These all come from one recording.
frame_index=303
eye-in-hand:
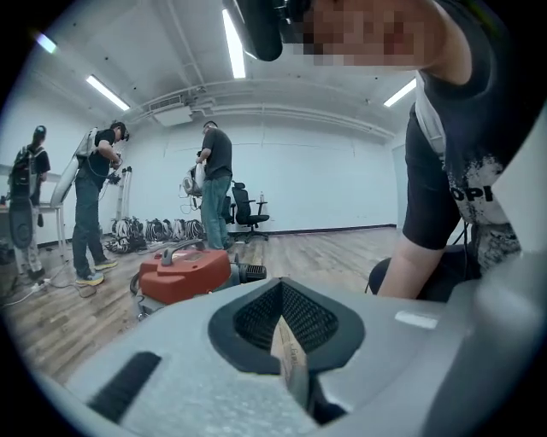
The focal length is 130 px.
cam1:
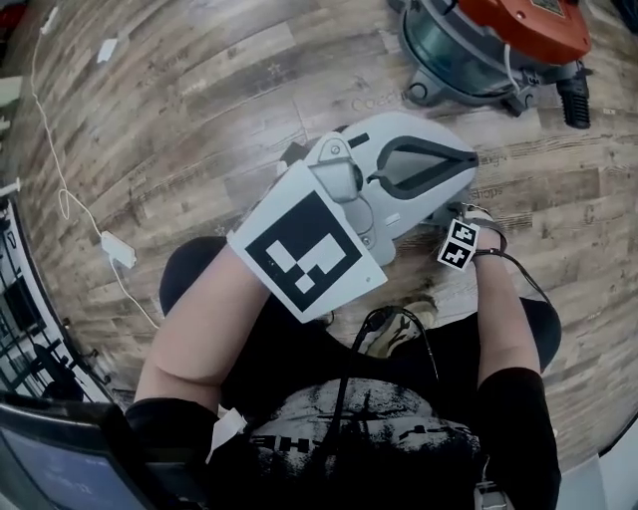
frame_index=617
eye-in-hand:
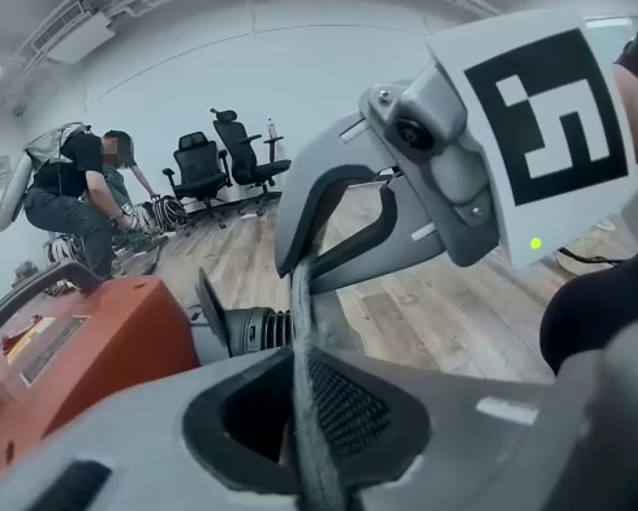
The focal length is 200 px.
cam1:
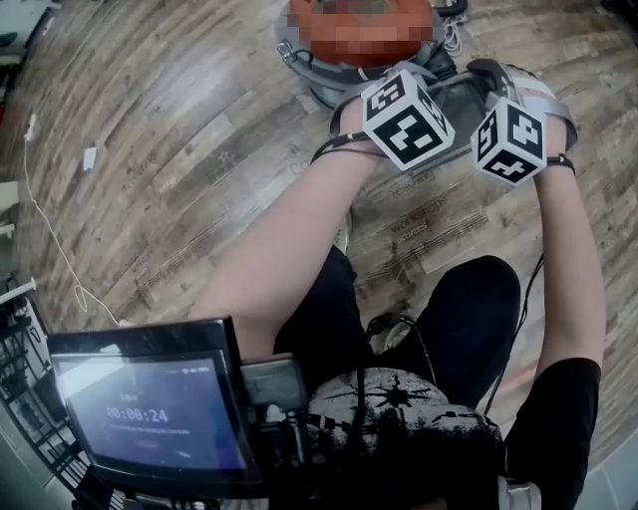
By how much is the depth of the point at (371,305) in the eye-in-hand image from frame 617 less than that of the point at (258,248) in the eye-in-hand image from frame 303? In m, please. 1.19 metres
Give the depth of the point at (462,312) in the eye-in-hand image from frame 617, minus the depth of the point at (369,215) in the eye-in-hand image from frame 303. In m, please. -2.53 metres
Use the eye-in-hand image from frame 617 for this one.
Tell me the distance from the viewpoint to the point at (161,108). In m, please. 1.65 metres
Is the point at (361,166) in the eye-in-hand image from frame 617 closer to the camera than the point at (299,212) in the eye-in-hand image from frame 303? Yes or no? Yes
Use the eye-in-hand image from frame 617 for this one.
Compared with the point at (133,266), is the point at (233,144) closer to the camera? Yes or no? No
